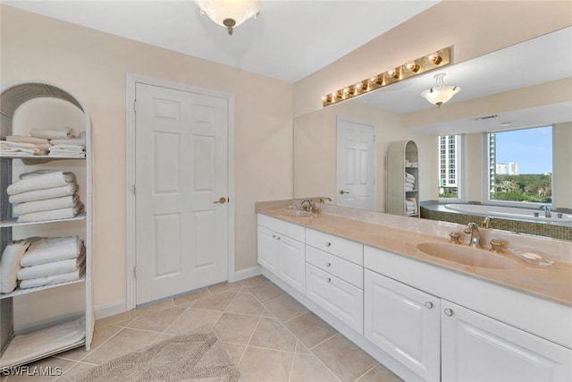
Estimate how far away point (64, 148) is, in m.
1.638
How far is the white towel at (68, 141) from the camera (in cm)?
171.4
